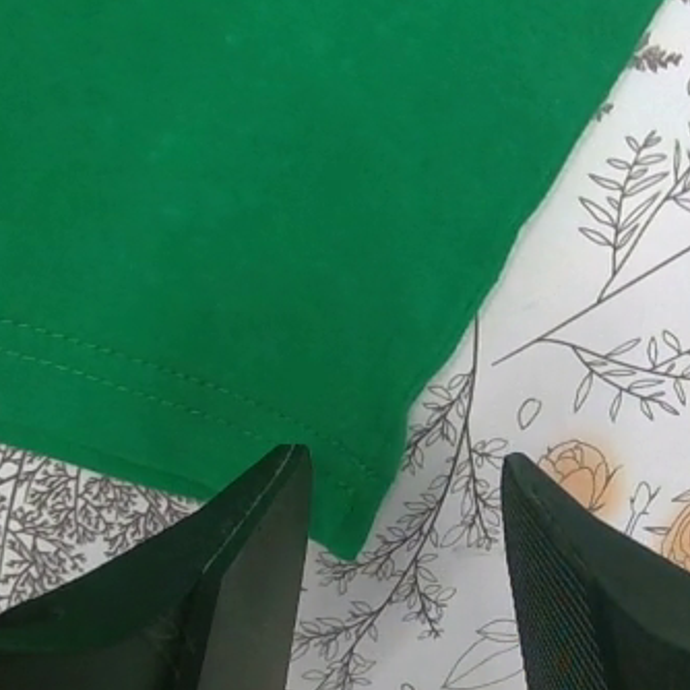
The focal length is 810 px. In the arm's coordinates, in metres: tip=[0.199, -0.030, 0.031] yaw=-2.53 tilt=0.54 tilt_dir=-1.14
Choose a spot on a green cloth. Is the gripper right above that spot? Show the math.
Green cloth: pixel (160, 164)
Spot straight below the gripper: (391, 427)
Gap right in the picture ≈ -0.042 m
Gap up in the picture ≈ 0.054 m
Picture right, in the arm's axes = (cos(yaw), sin(yaw)) = (cos(-2.53), sin(-2.53)) = (-0.819, -0.574)
Picture up, in the arm's axes = (-sin(yaw), cos(yaw)) = (0.574, -0.819)
Move = gap right × picture right + gap up × picture up = -0.042 × (-0.819, -0.574) + 0.054 × (0.574, -0.819) = (0.065, -0.020) m
Target = tip + move = (0.199, -0.030) + (0.065, -0.020) = (0.264, -0.050) m
Distance to move = √(0.065² + (-0.020)²) = 0.068 m
Lined up (within 0.02 m)? 0.068 ≥ 0.02, so no
